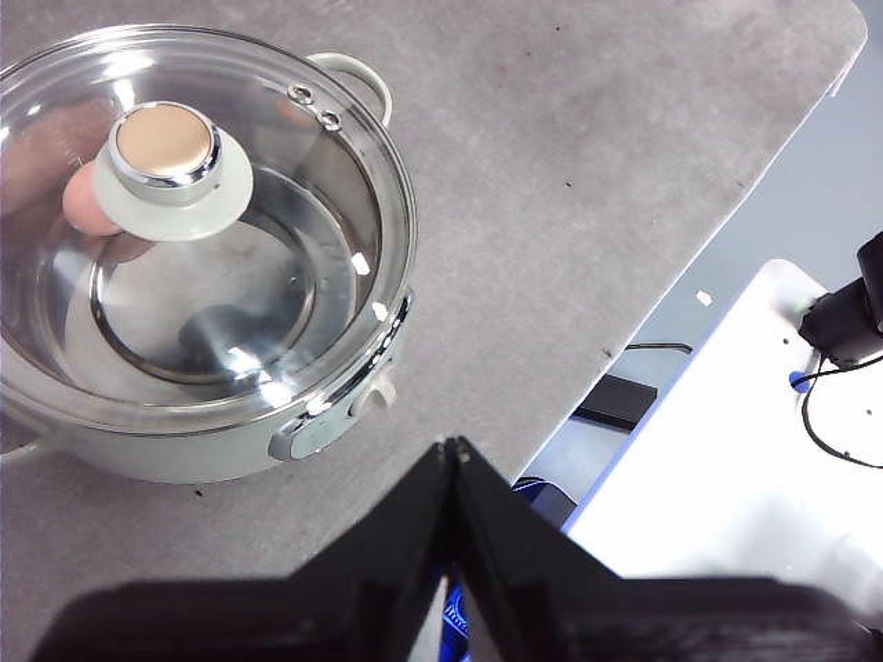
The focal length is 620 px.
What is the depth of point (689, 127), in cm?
63.0
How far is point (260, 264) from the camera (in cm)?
45.1
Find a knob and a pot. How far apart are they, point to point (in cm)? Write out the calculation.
Knob: at (170, 166), depth ≈ 27.2 cm
Pot: at (181, 447), depth ≈ 29.7 cm
Offset across the image ≈ 12.7 cm
Depth offset = 29.7 − 27.2 = 2.5 cm
Total distance = √(offset across the image² + depth offset²) = √(12.7² + 2.5²) = 12.9 cm
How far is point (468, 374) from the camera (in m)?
0.478
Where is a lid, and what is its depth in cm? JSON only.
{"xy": [291, 207], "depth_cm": 43.1}
